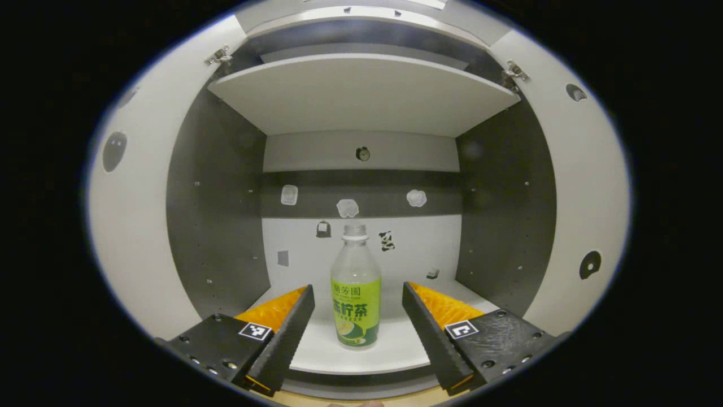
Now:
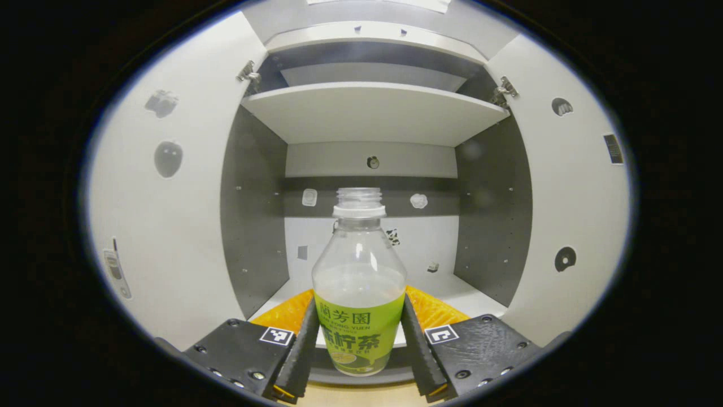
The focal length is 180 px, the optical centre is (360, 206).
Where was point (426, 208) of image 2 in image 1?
[424, 207]
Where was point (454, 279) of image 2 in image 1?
[458, 286]
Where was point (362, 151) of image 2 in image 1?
[351, 142]
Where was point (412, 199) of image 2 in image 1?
[409, 196]
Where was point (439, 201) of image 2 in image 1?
[440, 198]
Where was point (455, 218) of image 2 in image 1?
[458, 218]
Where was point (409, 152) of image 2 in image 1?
[404, 142]
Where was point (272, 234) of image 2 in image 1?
[247, 238]
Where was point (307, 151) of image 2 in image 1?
[288, 143]
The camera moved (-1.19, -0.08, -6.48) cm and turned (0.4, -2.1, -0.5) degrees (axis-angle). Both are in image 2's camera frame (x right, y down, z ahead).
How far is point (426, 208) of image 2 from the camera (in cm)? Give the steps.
Match in image 1: (424, 207)
Lens distortion: small
Corrected for the turn = (424, 207) rotated by (-0.4, 2.1, 0.5) degrees = (432, 209)
Disparity in x = 432 - 426 = 6 px, too small to triangulate
Depth ≈ 45.1 cm
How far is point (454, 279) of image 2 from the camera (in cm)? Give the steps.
Match in image 1: (458, 286)
Lens distortion: too large to triangulate
Depth ≈ 41.7 cm
